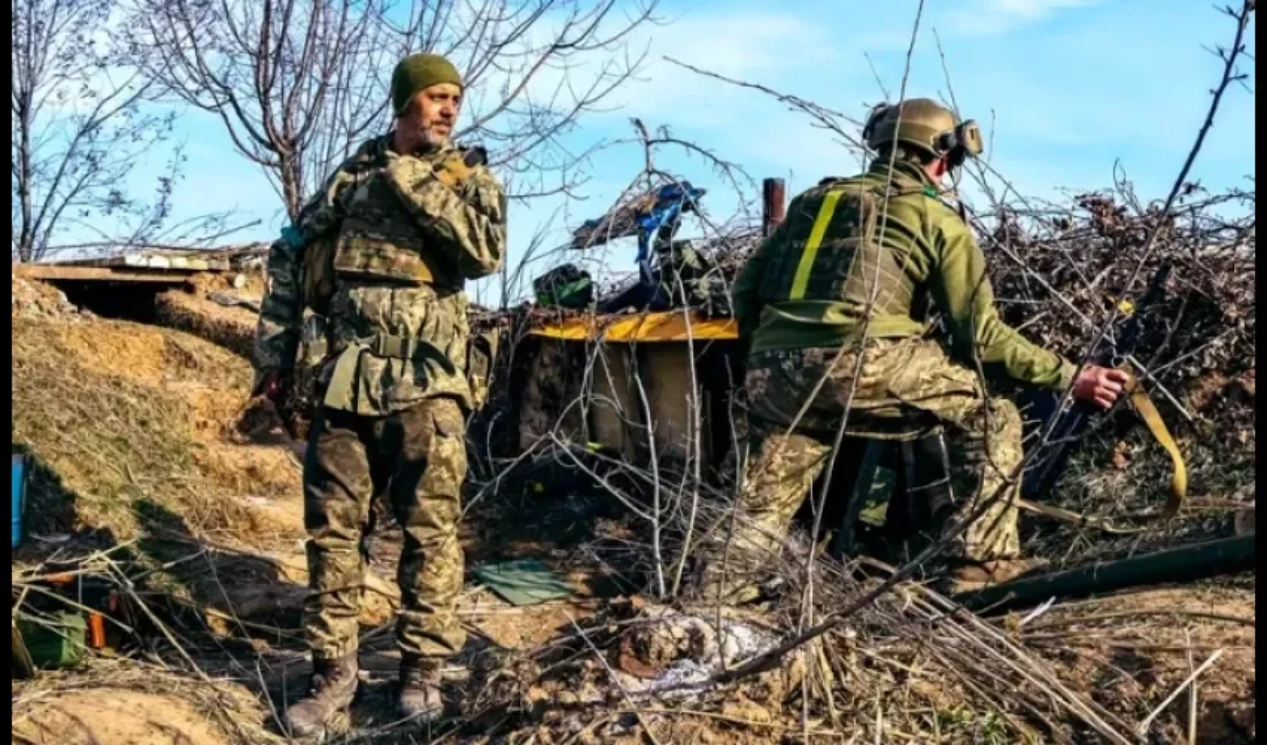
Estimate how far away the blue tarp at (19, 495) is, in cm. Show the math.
Endpoints: (19, 453), (19, 545)
Actual size ≈ 34.1 cm
Apparent size = 545 - 453 = 92 px
Focal length ≈ 1430 px
Distance = focal length × actual size / apparent size = 1430 × 34.1 / 92 = 530.0 cm
